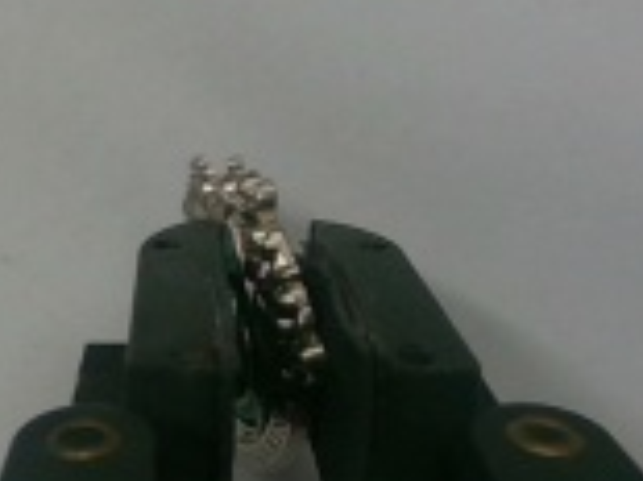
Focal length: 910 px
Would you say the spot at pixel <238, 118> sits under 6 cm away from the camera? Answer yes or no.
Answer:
No
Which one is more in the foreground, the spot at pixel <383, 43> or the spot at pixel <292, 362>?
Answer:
The spot at pixel <292, 362> is nearer the lens.
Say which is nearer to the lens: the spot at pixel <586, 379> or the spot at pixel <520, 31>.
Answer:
The spot at pixel <586, 379> is nearer the lens.
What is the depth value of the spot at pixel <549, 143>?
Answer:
14.0 cm or so.
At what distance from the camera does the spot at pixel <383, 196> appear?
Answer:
About 13.6 cm from the camera.
